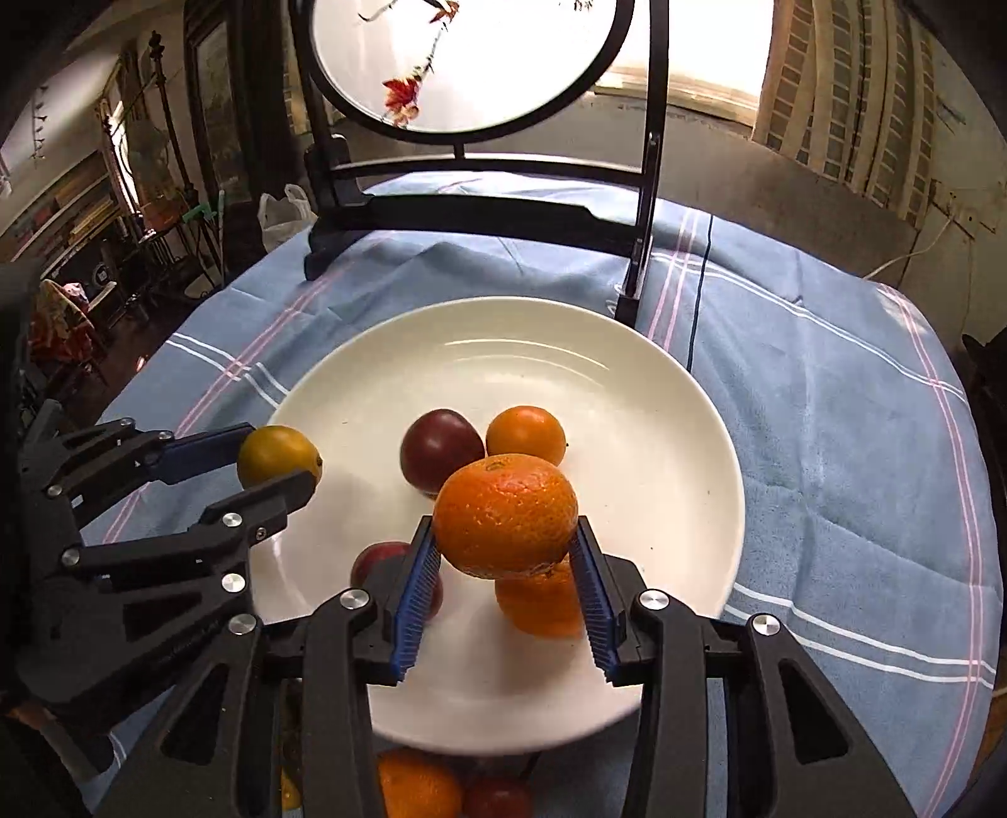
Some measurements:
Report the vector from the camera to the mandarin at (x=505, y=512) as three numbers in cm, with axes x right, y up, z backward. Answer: (0.0, -2.1, -9.7)
